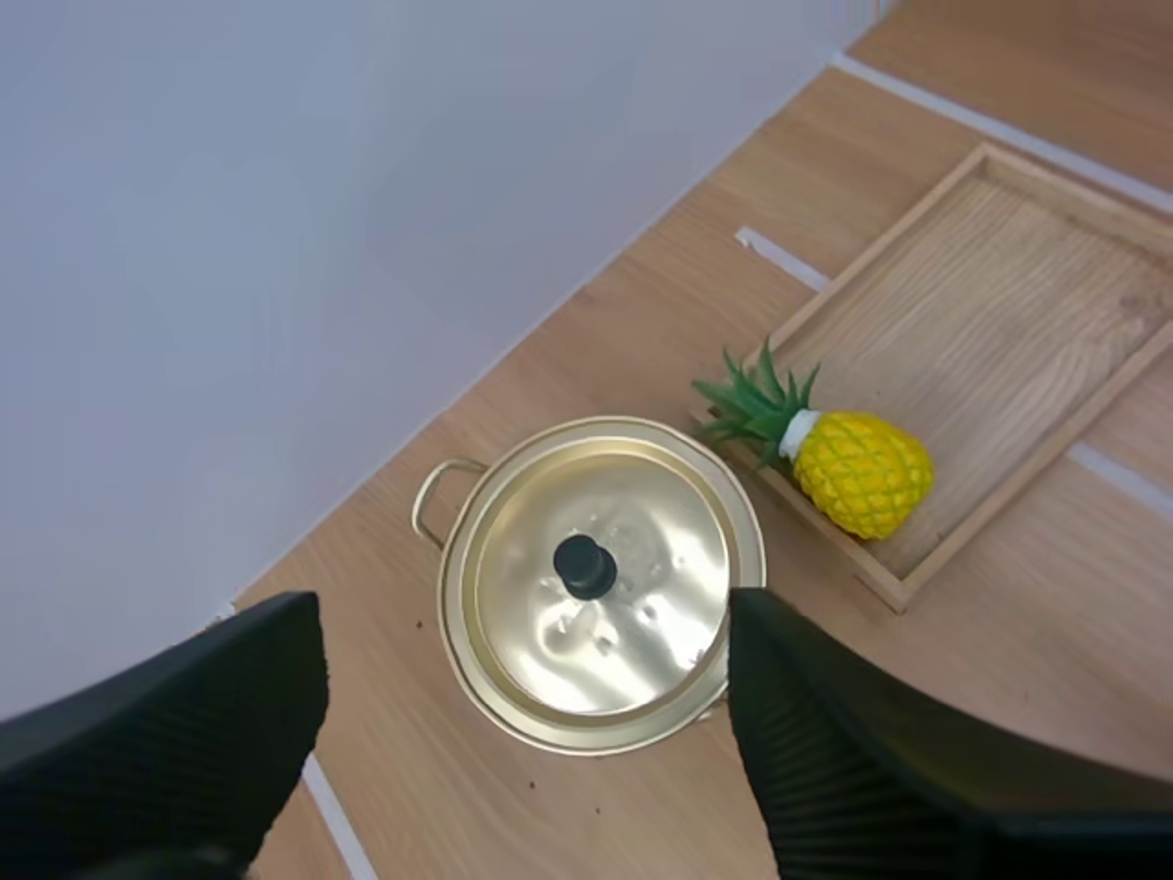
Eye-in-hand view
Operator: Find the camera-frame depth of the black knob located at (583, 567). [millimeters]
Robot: 330 millimeters
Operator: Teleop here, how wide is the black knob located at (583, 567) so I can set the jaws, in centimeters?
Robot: 2.5 centimeters
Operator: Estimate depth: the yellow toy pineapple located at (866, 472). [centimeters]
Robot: 34.4 centimeters
